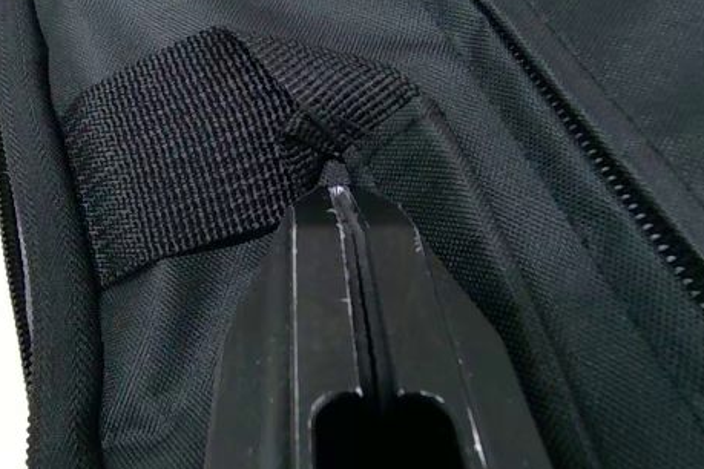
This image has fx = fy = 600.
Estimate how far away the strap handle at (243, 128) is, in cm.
11.5
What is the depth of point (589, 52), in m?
0.103
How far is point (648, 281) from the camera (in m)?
0.083
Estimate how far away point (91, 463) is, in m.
0.088
